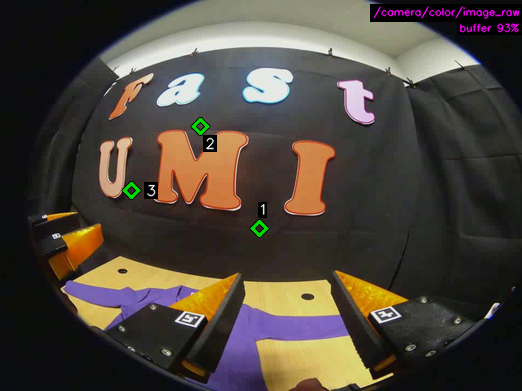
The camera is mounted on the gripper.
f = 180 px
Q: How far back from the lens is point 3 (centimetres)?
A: 58.7 centimetres
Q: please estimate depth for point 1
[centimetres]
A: 62.1 centimetres
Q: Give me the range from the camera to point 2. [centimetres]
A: 55.0 centimetres
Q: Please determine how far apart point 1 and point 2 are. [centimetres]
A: 47.0 centimetres
